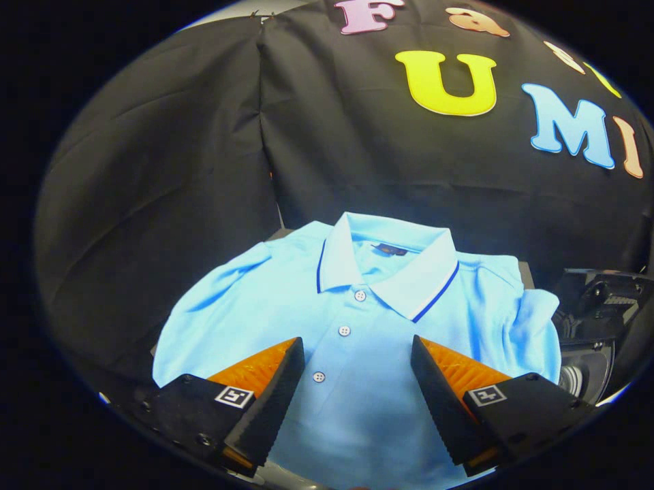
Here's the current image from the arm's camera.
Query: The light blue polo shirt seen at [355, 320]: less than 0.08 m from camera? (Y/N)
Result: N
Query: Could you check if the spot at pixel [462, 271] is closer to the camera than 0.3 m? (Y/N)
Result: Y
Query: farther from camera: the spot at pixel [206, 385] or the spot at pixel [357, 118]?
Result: the spot at pixel [357, 118]
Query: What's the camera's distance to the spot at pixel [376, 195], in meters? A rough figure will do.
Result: 0.74 m
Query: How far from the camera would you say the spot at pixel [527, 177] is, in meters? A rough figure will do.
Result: 0.46 m
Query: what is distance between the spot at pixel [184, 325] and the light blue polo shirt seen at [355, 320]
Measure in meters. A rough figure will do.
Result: 0.17 m
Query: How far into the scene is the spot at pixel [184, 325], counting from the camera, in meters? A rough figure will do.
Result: 0.18 m
